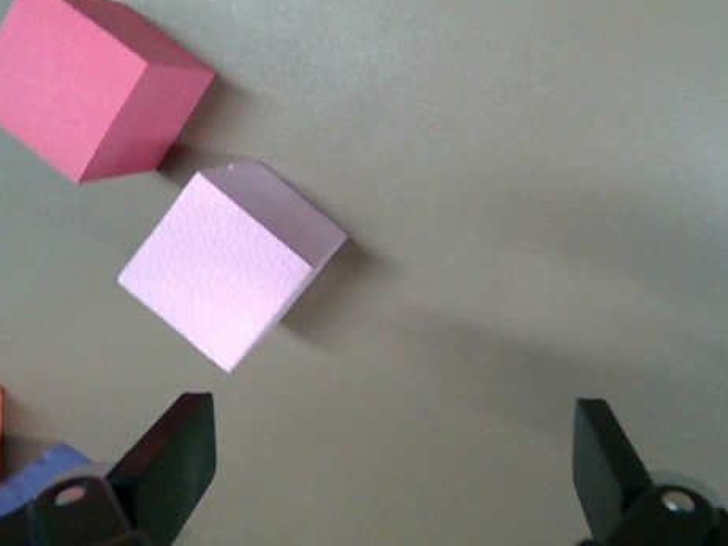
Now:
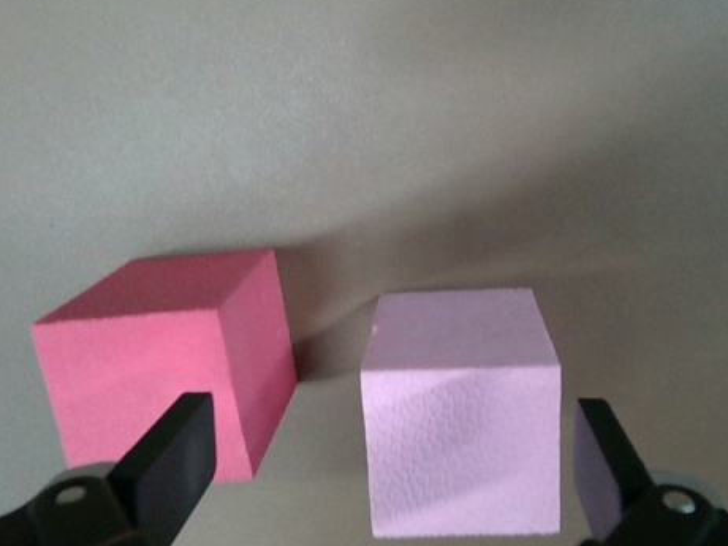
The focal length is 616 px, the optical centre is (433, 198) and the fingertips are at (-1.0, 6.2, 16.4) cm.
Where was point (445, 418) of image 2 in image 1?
[221, 242]
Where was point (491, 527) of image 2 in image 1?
[191, 335]
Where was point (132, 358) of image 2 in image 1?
[71, 47]
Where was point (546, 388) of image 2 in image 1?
[293, 274]
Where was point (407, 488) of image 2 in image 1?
[163, 266]
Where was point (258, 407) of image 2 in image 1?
[119, 149]
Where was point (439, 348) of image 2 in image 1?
[257, 205]
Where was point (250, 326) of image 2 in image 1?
[158, 98]
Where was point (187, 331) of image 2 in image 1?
[119, 61]
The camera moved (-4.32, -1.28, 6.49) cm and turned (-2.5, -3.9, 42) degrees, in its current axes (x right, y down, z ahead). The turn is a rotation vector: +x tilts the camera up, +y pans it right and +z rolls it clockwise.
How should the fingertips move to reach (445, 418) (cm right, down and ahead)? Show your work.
In image 1: (221, 242)
Lens distortion: small
Corrected for the turn = (221, 242) rotated by (2.5, 3.9, -42) degrees = (337, 330)
Disparity in x = 337 - 445 = -108 px
Pixels from centre = 337 - 433 = -96 px
Depth = (focal length · move right - pixels from centre · move ahead) / disparity = (616 · (-4.32) - (-96) · 6.49) / (-108) = (-2661.12 - (-623.04)) / (-108) = -2038.08 / (-108) = 18.9 cm
Right of the camera = (x - centre x) · depth / focal length = (445 - 433) · 18.9 / 616 = 0.4 cm
Down from the camera = (y - centre y) · depth / focal length = (418 - 198) · 18.9 / 616 = 6.8 cm
Offset = (right, down, depth) - fingertips = (0.4, 6.8, 18.9) - (-1.0, 6.2, 16.4) = (1.4, 0.6, 2.5) cm
Between the fingers? no
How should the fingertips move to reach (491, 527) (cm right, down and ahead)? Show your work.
In image 1: (191, 335)
Lens distortion: small
Corrected for the turn = (191, 335) rotated by (2.5, 3.9, -42) degrees = (376, 415)
Disparity in x = 376 - 491 = -115 px
Pixels from centre = 376 - 433 = -57 px
Depth = (focal length · move right - pixels from centre · move ahead) / disparity = (616 · (-4.32) - (-57) · 6.49) / (-115) = (-2661.12 - (-369.93)) / (-115) = -2291.19 / (-115) = 19.9 cm
Right of the camera ≈ 1.9 cm
Down from the camera ≈ 10.8 cm
Offset = (right, down, depth) - fingertips = (1.9, 10.8, 19.9) - (-1.0, 6.2, 16.4) = (2.9, 4.6, 3.5) cm
Between the fingers? no
